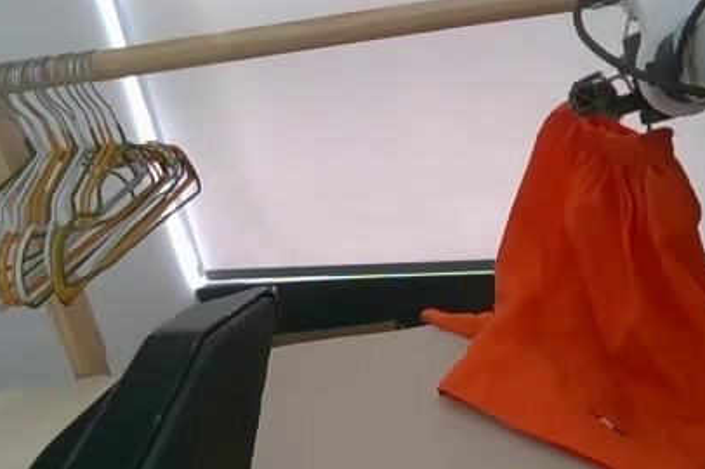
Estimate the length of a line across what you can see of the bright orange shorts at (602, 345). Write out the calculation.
Real size ≈ 24.4 cm
Edge pixels: (543, 440), (696, 196)
Size in the image = √((696 - 543)² + (440 - 196)²) = 288 px
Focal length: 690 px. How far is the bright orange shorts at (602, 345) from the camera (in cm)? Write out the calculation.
Depth = focal length × real size / size in the image = 690 × 24.4 / 288 = 58.5 cm
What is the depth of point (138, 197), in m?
0.79
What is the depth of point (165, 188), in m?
0.83
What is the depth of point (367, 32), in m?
0.66
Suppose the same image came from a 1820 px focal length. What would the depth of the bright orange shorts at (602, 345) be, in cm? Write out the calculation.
Depth = focal length × real size / size in the image = 1820 × 24.4 / 288 = 154.2 cm
